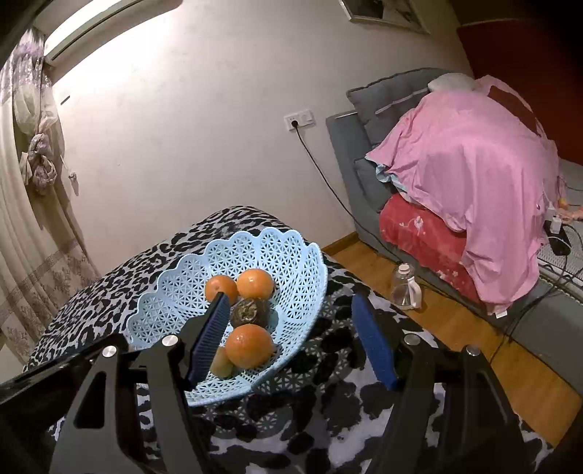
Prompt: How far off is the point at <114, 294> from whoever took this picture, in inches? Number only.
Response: 14.6

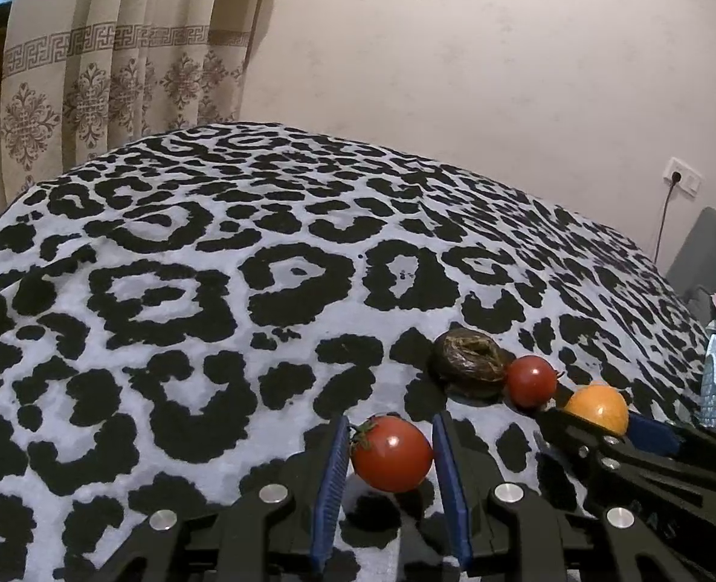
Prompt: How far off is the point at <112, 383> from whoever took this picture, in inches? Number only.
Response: 5.6

